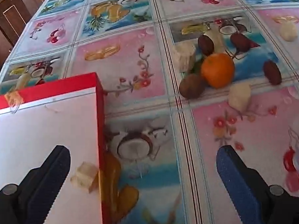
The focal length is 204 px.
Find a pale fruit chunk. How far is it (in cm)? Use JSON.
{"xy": [85, 175], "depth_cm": 13.9}
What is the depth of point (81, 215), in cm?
13.7
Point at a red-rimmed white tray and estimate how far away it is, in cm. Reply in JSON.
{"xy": [22, 140], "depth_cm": 19.4}
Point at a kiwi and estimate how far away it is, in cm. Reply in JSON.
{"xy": [192, 86], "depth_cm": 17.9}
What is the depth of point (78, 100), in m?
0.21
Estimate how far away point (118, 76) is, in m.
0.23
